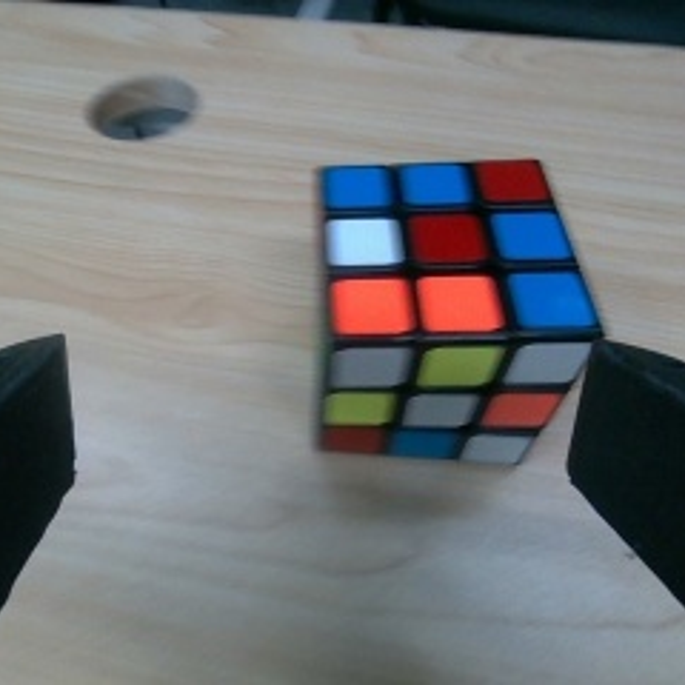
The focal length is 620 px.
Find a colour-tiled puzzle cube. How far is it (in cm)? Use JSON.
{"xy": [463, 321], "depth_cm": 13.1}
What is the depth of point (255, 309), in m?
0.20
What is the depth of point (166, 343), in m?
0.20
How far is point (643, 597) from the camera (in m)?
0.14
